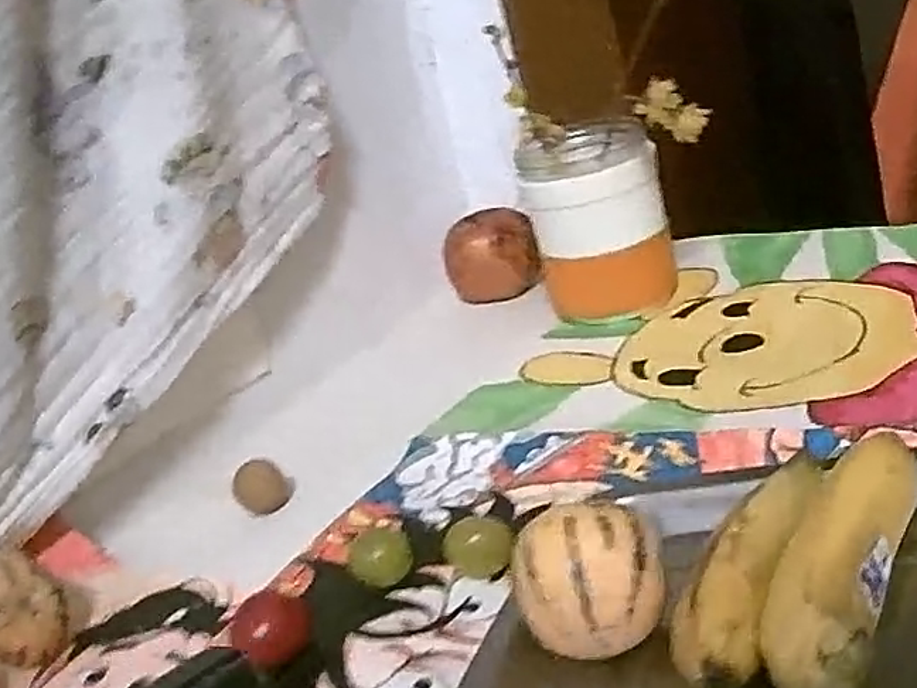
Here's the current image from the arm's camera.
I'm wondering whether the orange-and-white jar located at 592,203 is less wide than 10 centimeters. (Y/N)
Y
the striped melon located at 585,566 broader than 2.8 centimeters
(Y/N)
Y
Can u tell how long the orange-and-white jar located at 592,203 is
11.3 centimeters
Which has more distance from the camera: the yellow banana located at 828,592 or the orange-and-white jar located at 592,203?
the orange-and-white jar
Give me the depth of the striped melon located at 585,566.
32.0 centimeters
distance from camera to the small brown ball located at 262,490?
49.1 centimeters
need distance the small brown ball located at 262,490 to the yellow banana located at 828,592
30.1 centimeters
